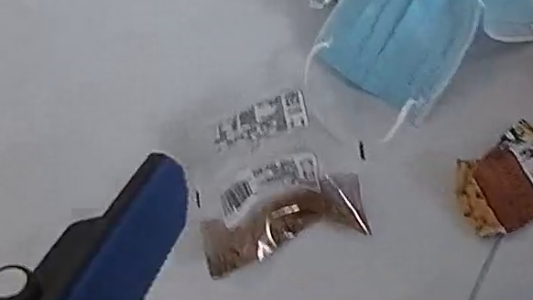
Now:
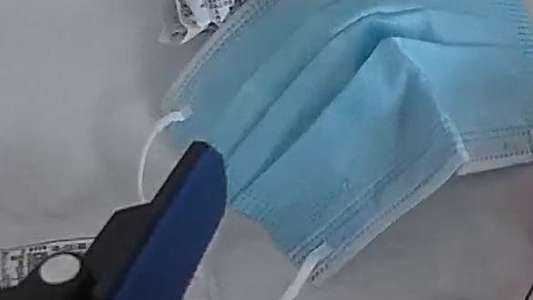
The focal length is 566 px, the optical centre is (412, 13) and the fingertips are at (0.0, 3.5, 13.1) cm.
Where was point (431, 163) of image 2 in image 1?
[470, 23]
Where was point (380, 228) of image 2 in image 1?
[449, 78]
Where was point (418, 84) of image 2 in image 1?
out of view
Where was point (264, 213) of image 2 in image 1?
[380, 82]
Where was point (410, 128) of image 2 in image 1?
[458, 6]
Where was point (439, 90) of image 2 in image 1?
out of view
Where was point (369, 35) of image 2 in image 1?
out of view
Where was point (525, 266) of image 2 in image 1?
out of view
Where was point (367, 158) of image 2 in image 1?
[436, 31]
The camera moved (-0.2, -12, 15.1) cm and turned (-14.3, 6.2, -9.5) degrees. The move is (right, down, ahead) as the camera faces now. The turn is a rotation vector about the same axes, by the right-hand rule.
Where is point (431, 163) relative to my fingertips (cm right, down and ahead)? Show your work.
In image 1: (470, 23)
Lens distortion: small
Without the rotation = (470, 23) rotated by (14.3, -6.2, 9.5) degrees = (419, -115)
Parallax in y = -115 - 163 = -278 px
Pixels from centre = -115 - 13 = -128 px
Depth = (focal length * move down - pixels from centre * move ahead) / parallax = (566 * (-12) - (-128) * 15.1) / (-278) = (-6792 - (-1932.8)) / (-278) = -4859.2 / (-278) = 17.5 cm
Right of the camera ~ 0.6 cm
Down from the camera ~ 4.8 cm
Offset = (right, down, depth) - fingertips = (0.6, 4.8, 17.5) - (0.0, 3.5, 13.1) = (0.6, 1.3, 4.4) cm
Would closing now pinch that exact spot? no
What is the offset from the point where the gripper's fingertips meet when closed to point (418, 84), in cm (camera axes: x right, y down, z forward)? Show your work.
In image 1: out of view, so can't triangulate
Depth ~ 16.7 cm
Right of the camera = (x - centre x) * depth / focal length = (418 - 412) * 16.7 / 566 = 0.2 cm
Down from the camera = (y - centre y) * depth / focal length = (84 - 13) * 16.7 / 566 = 2.1 cm
Offset = (right, down, depth) - fingertips = (0.2, 2.1, 16.7) - (0.0, 3.5, 13.1) = (0.2, -1.4, 3.6) cm
Would closing now pinch that exact spot? no
